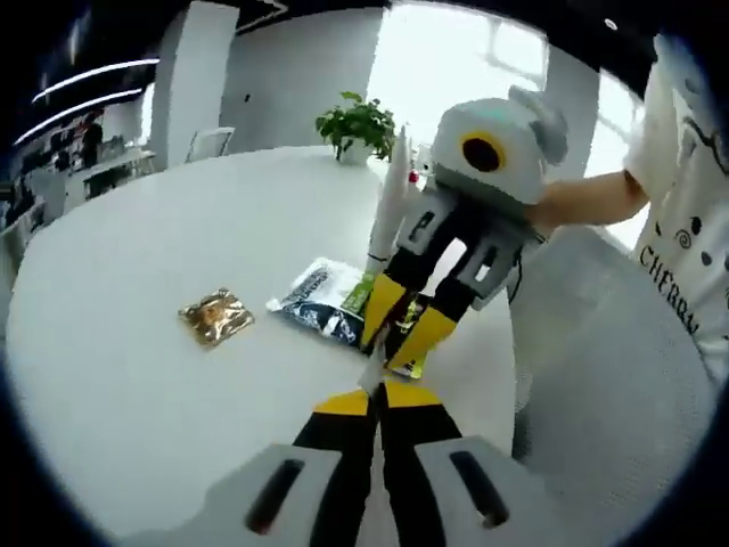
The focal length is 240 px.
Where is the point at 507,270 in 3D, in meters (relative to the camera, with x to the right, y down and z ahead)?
(0.085, -0.001, 0.131)

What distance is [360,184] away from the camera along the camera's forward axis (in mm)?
701

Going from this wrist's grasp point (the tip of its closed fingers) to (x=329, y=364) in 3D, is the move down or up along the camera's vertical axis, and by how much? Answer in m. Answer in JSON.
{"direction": "down", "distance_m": 0.025}

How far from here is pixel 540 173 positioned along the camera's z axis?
4.03 inches

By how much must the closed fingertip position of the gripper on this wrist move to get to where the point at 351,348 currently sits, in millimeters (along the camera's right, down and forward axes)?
(-14, 16, 81)

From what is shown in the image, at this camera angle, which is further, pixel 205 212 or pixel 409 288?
pixel 205 212

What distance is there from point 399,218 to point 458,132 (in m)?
0.143

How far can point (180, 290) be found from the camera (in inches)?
8.15

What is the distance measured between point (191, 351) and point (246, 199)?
38.6cm

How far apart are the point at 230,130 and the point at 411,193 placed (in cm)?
135.4

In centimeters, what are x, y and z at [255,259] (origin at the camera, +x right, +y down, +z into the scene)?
(-14.6, -1.7, 28.4)

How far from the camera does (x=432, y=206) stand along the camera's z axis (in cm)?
16.3

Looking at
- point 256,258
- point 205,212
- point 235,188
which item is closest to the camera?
point 256,258

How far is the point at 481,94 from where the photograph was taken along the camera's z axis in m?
1.698

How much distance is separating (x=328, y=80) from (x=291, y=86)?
19.86 inches

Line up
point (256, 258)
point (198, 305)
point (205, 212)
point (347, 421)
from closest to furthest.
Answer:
point (347, 421), point (198, 305), point (256, 258), point (205, 212)

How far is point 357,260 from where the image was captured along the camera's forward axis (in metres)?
0.330

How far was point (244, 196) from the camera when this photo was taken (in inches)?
18.24

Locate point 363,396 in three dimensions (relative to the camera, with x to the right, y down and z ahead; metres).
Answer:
(-0.002, 0.051, 0.091)

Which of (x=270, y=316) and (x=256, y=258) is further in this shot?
(x=256, y=258)

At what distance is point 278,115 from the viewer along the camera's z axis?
235.8 cm

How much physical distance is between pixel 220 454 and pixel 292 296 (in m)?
0.169

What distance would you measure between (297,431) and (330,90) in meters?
2.911

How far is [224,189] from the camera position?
487mm

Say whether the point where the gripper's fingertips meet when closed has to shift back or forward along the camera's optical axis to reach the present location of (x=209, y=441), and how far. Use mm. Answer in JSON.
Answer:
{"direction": "back", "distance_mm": 21}

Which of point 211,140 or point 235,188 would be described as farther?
point 211,140

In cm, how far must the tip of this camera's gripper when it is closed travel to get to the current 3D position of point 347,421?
5.2
